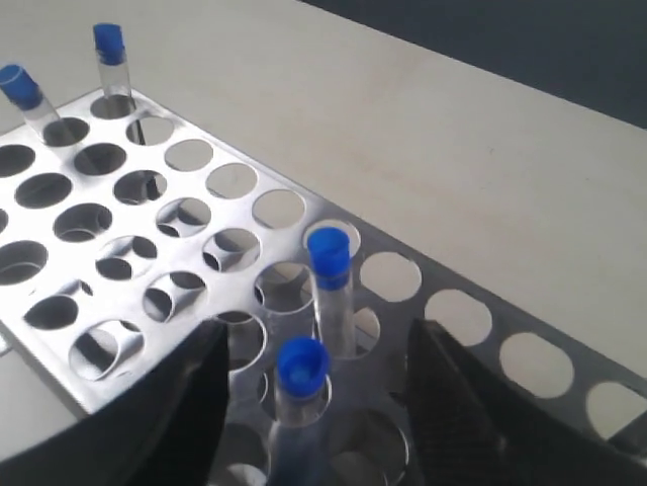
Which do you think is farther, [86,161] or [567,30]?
[567,30]

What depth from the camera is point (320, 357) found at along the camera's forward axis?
4.38 inches

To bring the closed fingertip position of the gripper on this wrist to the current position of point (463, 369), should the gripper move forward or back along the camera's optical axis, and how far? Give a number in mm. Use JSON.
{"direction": "back", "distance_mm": 28}

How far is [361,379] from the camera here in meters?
0.15

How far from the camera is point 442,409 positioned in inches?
3.68

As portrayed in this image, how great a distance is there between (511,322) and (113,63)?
195 millimetres

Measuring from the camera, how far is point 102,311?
0.16 m

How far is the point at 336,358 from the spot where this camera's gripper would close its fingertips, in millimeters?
35

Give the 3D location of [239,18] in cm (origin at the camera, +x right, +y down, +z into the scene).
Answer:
(-8.0, -19.6, 48.4)

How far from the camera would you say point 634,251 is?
11.77 inches

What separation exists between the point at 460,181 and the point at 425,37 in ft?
0.67

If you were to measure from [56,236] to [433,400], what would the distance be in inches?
5.91

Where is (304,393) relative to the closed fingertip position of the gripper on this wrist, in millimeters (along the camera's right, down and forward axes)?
(-3, 6, -8)

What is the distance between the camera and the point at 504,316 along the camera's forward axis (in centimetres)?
16.3

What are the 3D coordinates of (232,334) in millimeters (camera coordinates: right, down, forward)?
(-30, 37, 165)

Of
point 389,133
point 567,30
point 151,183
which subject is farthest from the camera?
point 567,30

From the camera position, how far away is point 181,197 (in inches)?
7.92

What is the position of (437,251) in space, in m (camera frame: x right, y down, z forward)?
(0.068, 0.017, 0.294)

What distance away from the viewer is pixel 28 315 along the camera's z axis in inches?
6.30

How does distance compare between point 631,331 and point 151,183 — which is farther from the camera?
point 631,331

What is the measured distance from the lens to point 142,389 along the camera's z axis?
0.275ft

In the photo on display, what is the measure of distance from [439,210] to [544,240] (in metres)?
0.06

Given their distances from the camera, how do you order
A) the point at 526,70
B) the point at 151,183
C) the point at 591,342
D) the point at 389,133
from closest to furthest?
the point at 151,183, the point at 591,342, the point at 389,133, the point at 526,70

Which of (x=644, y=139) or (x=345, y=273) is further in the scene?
(x=644, y=139)

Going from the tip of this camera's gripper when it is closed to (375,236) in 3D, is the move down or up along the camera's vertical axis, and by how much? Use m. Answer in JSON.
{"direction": "up", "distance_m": 0.027}

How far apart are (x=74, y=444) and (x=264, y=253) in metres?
0.12

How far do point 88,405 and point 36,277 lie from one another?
55 millimetres
